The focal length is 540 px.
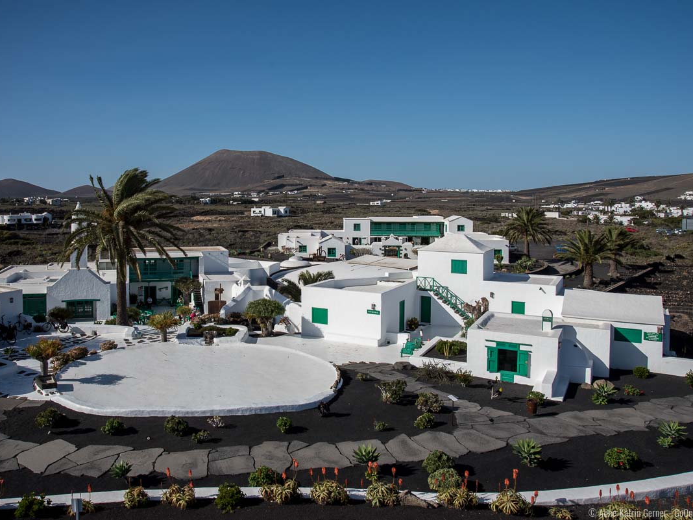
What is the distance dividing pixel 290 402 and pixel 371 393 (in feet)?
9.79

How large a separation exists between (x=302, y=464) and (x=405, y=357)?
10699mm

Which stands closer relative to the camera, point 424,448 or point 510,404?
point 424,448

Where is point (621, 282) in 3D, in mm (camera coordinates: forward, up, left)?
(38043, -1598, -19334)

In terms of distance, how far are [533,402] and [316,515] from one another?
863cm

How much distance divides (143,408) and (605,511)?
38.4 feet

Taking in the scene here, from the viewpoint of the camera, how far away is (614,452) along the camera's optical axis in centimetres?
1280

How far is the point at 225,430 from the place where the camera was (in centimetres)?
1432

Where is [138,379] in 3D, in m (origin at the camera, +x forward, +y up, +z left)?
(17.71, -3.95, 6.88)

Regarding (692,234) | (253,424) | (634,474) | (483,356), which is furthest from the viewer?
(692,234)

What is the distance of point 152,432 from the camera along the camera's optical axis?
14003mm

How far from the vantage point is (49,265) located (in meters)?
35.8

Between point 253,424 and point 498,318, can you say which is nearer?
point 253,424

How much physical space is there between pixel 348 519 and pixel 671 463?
831 cm

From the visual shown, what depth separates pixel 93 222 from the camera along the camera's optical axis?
88.0ft

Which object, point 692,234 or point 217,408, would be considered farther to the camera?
point 692,234

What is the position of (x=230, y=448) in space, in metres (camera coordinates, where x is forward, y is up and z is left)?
(13.13, -4.62, 2.84)

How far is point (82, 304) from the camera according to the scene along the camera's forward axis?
2759 cm

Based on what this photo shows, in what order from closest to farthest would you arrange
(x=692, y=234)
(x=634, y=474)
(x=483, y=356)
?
1. (x=634, y=474)
2. (x=483, y=356)
3. (x=692, y=234)

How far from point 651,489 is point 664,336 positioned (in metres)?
12.2

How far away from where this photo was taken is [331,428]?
577 inches

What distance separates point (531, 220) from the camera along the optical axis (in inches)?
2028

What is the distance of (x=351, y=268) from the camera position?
37.7 meters
